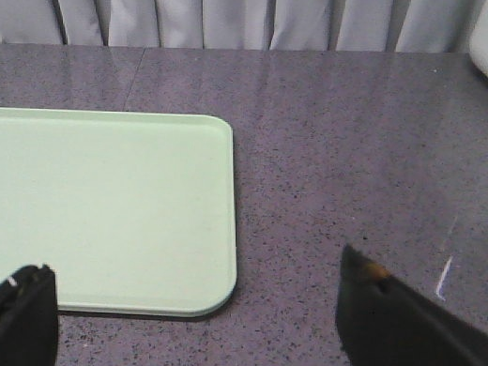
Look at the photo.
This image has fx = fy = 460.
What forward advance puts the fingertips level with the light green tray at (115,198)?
28.2 centimetres along the approach axis.
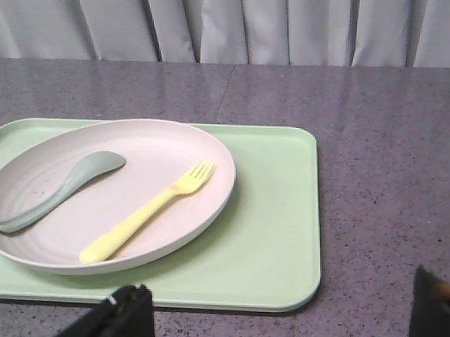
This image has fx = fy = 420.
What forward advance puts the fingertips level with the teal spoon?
32.3 centimetres along the approach axis.
